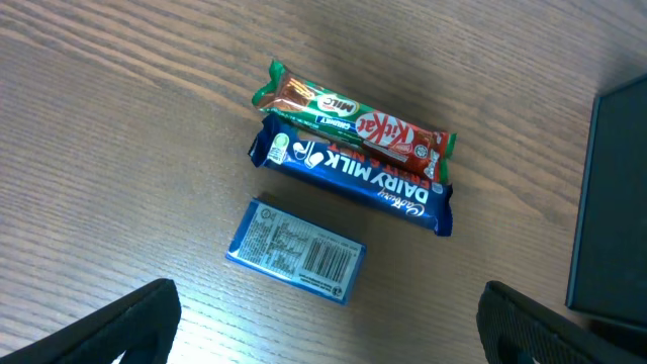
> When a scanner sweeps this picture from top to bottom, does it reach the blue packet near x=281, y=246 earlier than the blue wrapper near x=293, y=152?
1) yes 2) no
2
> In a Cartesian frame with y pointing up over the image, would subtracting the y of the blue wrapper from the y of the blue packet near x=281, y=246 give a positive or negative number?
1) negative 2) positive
1
